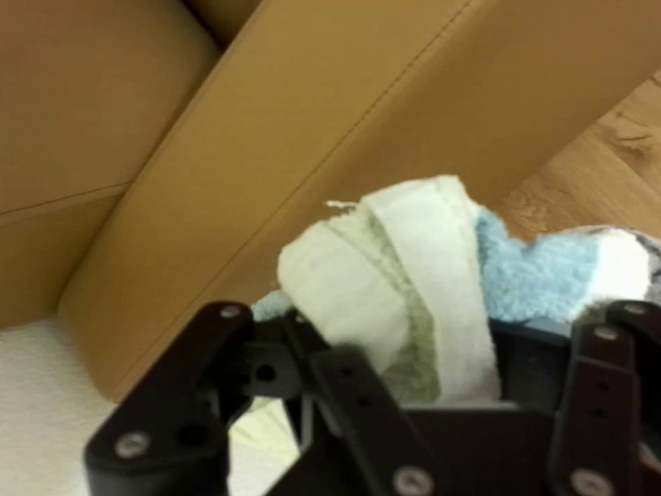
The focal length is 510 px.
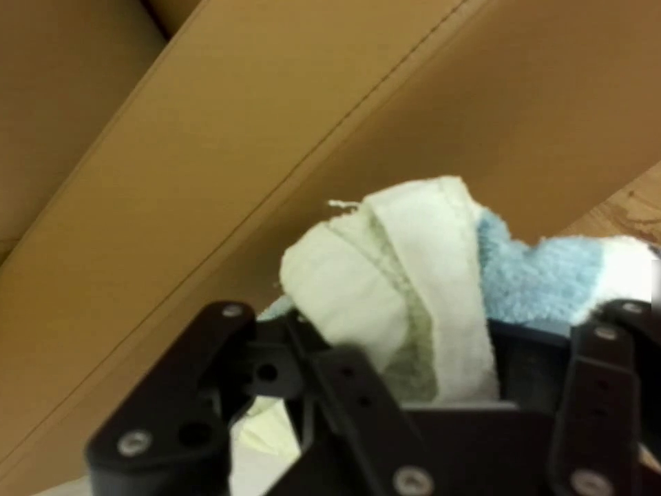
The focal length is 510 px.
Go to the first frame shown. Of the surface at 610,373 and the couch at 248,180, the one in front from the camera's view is the surface at 610,373.
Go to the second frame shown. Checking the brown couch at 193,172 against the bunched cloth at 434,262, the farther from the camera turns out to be the brown couch.
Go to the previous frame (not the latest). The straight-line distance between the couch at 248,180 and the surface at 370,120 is 8 cm.
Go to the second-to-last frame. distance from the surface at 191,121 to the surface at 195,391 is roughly 25 cm
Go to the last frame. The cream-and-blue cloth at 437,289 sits 12 cm from the camera.
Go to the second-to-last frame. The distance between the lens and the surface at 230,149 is 30 cm.
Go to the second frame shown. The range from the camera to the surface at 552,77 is 22 cm.
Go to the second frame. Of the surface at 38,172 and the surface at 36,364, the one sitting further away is the surface at 38,172.
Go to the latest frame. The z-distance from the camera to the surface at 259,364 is 12 cm.
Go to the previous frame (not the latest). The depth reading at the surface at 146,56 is 46 cm.
